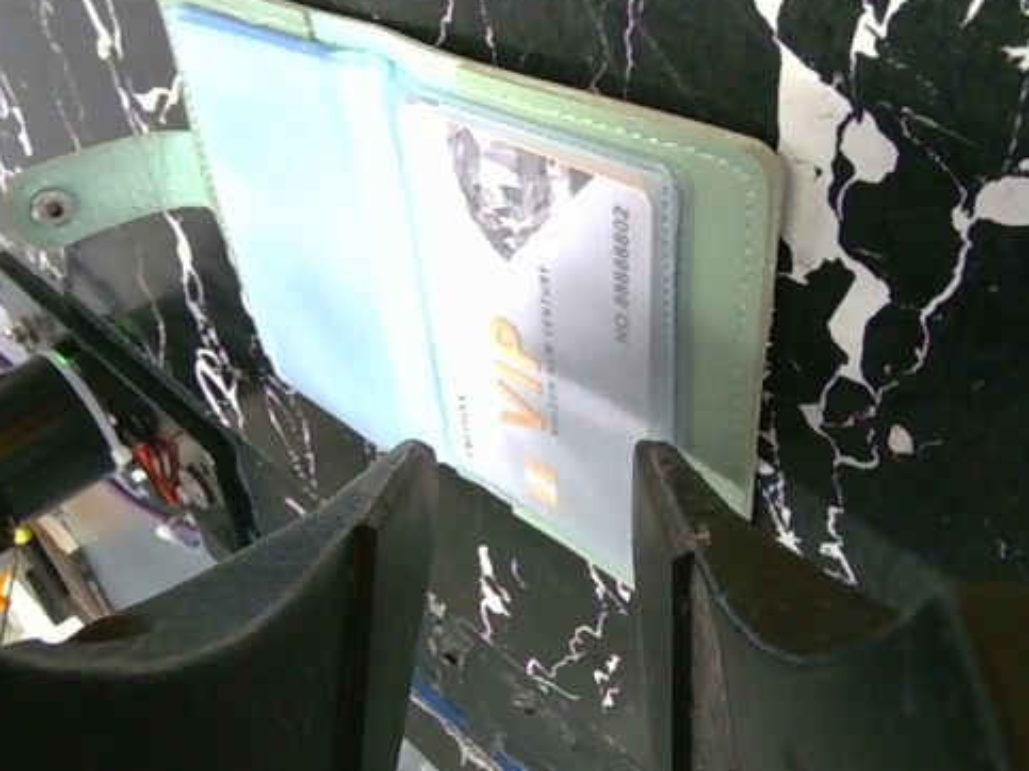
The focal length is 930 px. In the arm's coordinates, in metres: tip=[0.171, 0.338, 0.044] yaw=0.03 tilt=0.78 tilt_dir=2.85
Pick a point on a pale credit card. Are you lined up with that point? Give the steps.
Pale credit card: pixel (533, 224)
Where the gripper would land if lowered straight down: (608, 403)
Offset right in the image: about -0.016 m
Offset up in the image: about 0.029 m
Image right, in the arm's axes = (cos(yaw), sin(yaw)) = (cos(0.03), sin(0.03)) = (1.000, 0.030)
Image up, in the arm's axes = (-sin(yaw), cos(yaw)) = (-0.030, 1.000)
Move = offset right * image right + offset up * image up = -0.016 * (1.000, 0.030) + 0.029 * (-0.030, 1.000) = (-0.017, 0.029) m
New position = tip + move = (0.171, 0.338) + (-0.017, 0.029) = (0.154, 0.367) m
Distance to move = sqrt((-0.017)^2 + 0.029^2) = 0.034 m
Lined up (within 0.02 m)? 0.034 >= 0.02, so no
